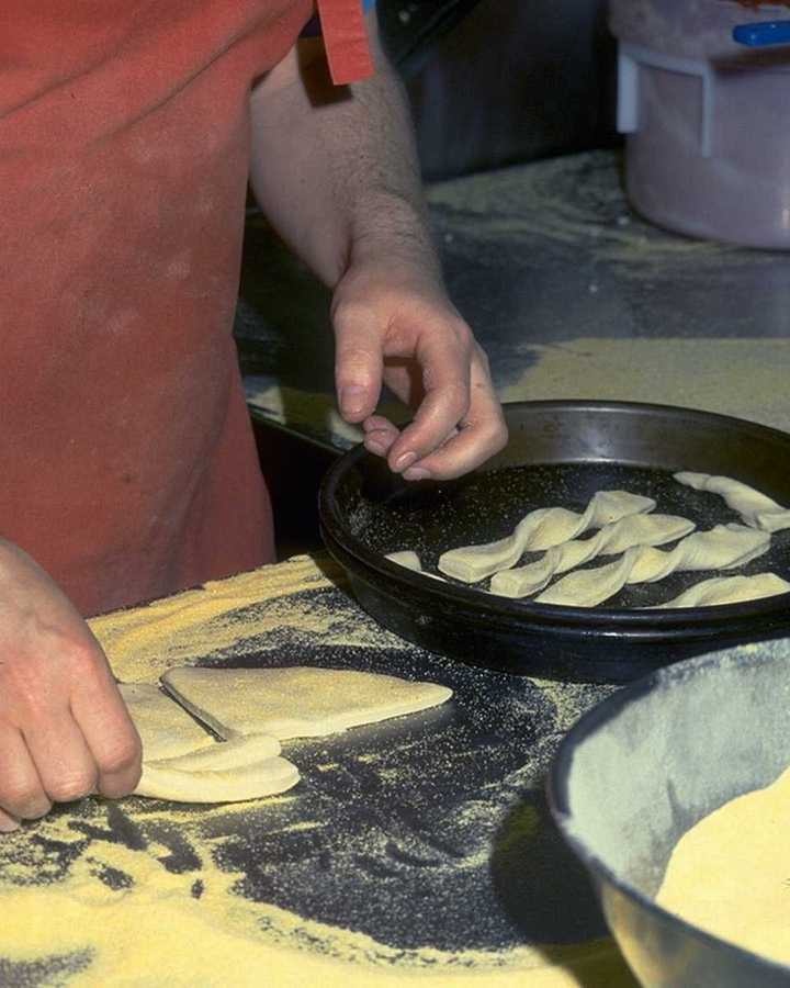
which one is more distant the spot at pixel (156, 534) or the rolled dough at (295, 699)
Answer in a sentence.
Of the two, the spot at pixel (156, 534) and the rolled dough at (295, 699), the farther is the spot at pixel (156, 534).
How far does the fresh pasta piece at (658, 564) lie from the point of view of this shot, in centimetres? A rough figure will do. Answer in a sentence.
The camera is separated from the fresh pasta piece at (658, 564) by 154cm.
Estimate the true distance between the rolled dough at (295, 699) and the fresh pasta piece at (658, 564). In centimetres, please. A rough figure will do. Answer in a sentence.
The direct distance between the rolled dough at (295, 699) and the fresh pasta piece at (658, 564) works out to 28cm.
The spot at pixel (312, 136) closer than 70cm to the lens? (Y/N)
N.
